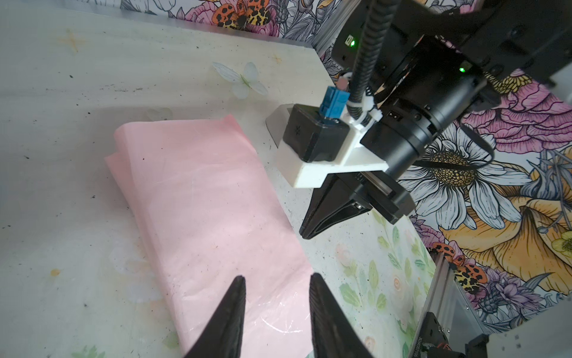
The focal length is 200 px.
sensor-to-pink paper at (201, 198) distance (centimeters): 19.9
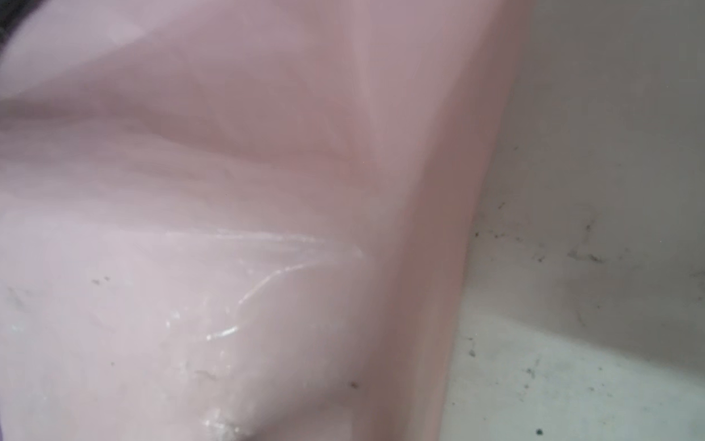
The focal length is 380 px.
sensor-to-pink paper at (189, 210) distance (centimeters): 7.7
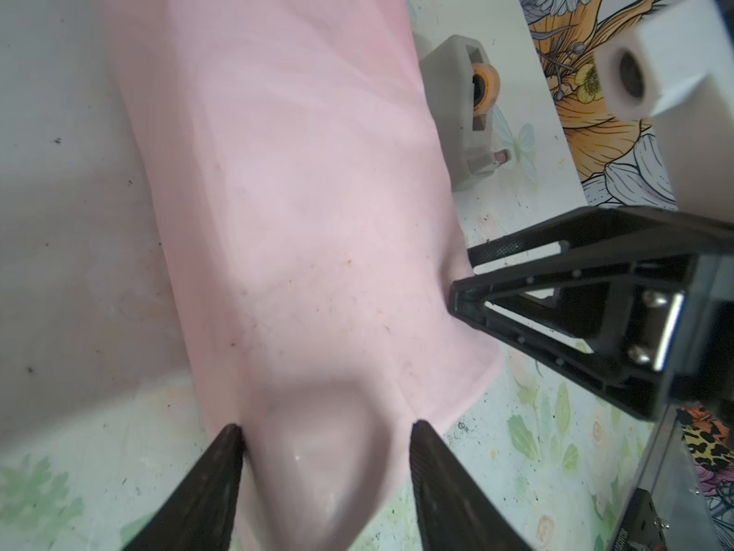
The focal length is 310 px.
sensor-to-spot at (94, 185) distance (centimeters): 13.5
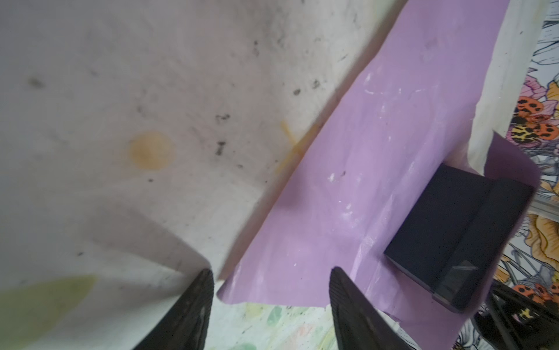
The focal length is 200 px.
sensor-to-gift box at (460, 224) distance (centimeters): 19.8
